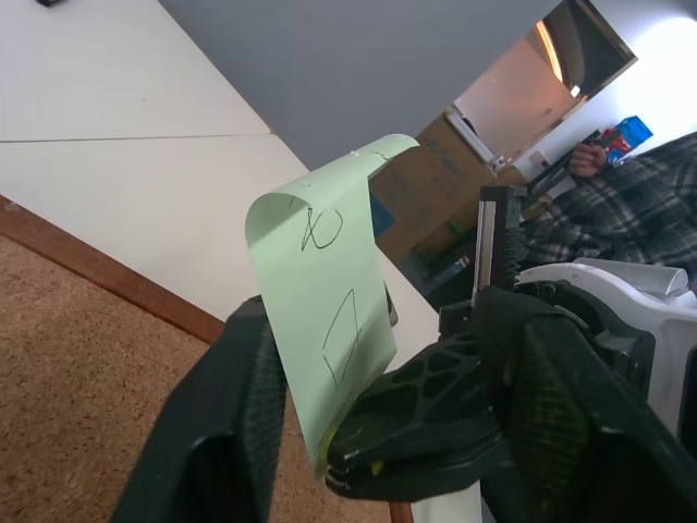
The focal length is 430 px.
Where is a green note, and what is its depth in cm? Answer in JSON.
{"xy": [326, 327], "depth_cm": 8.9}
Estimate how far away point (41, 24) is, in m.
0.314
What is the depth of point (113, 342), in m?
0.179
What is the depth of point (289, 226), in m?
0.078
